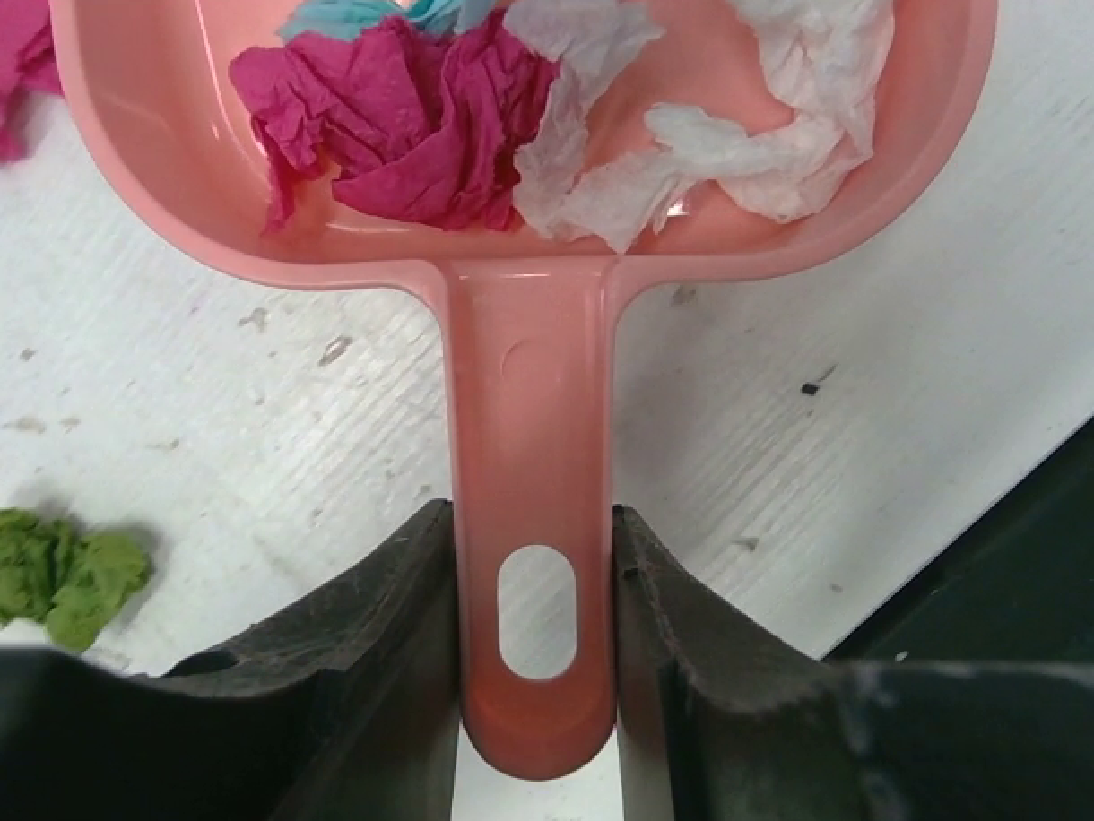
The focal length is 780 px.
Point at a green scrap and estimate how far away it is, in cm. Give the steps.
Position in the image: (51, 574)
Edge pixels: (35, 620), (70, 522)
Span in the image = √((70 - 35)² + (620 - 522)²) = 104 px
Physical span ≈ 2.8 cm
Depth = focal length · physical span / span in the image = 780 · 2.8 / 104 = 21.0 cm
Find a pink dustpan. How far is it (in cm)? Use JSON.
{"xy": [526, 296], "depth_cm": 12.1}
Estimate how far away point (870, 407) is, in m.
0.20
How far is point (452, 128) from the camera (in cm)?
13.2
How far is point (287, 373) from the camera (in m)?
0.22
